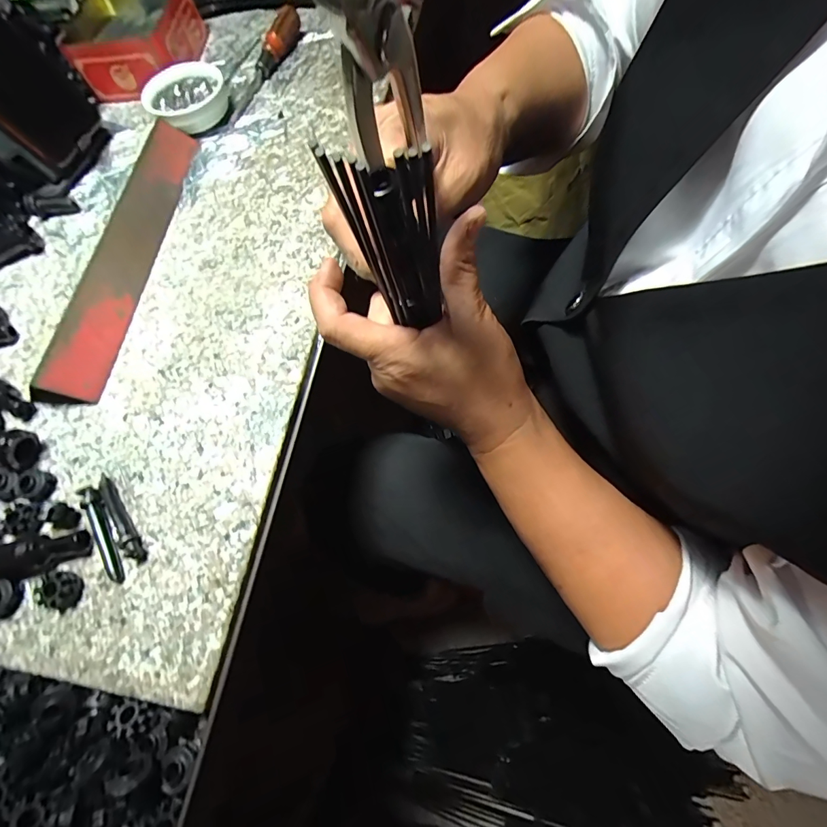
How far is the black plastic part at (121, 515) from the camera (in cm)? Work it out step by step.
Opposite edges: (101, 476), (140, 563)
Real span ~ 5.6 cm
Apparent span = sqrt((140 - 101)**2 + (563 - 476)**2) = 95 px
Focal length ~ 420 px
Depth = focal length * real span / apparent span = 420 * 5.6 / 95 = 24.8 cm
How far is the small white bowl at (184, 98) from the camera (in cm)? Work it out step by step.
Opposite edges: (140, 98), (229, 98)
Real span ~ 7.9 cm
Apparent span = 229 - 140 = 89 px
Depth = focal length * real span / apparent span = 420 * 7.9 / 89 = 37.3 cm
